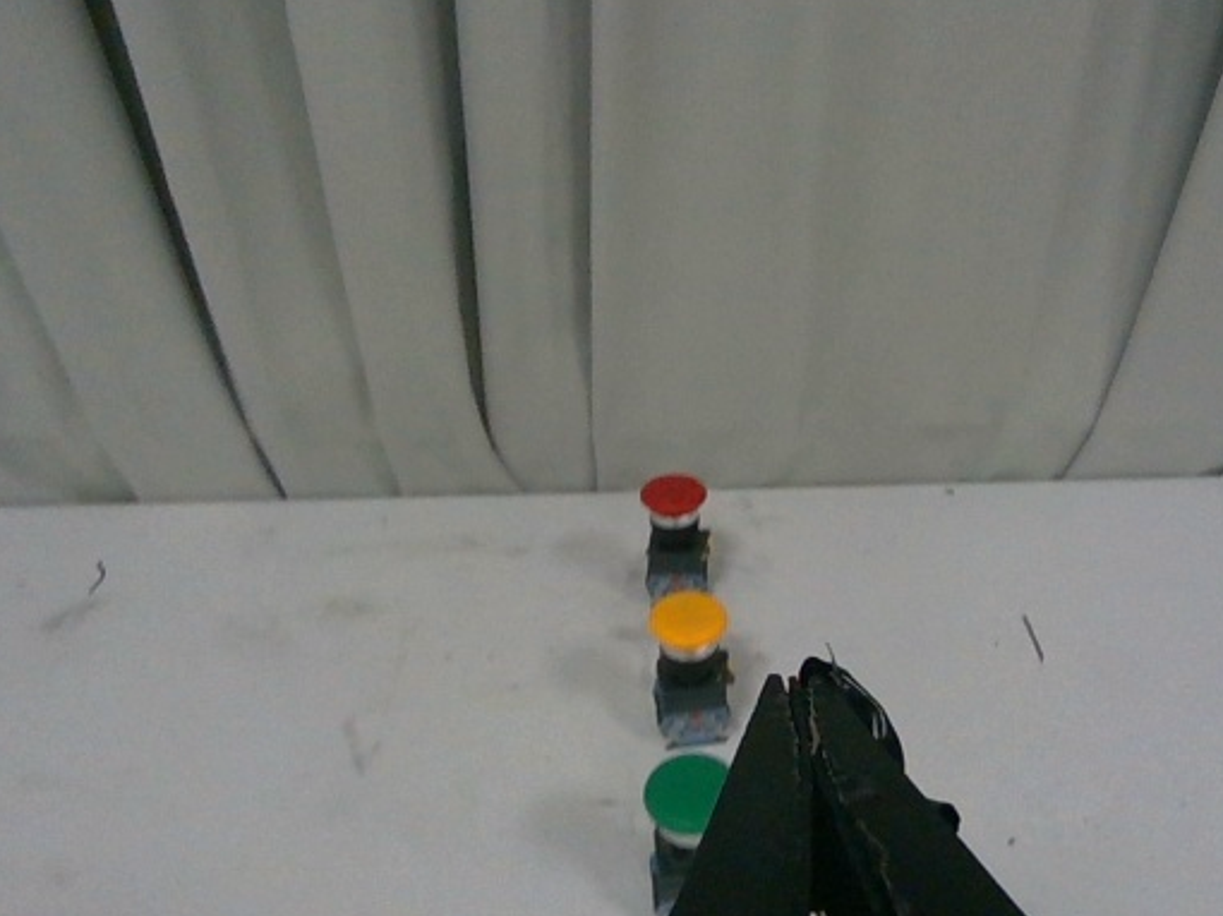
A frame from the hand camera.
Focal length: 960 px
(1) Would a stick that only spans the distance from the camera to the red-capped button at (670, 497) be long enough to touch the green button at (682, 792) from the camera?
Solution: yes
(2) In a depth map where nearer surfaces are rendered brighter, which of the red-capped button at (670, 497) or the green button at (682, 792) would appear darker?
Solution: the red-capped button
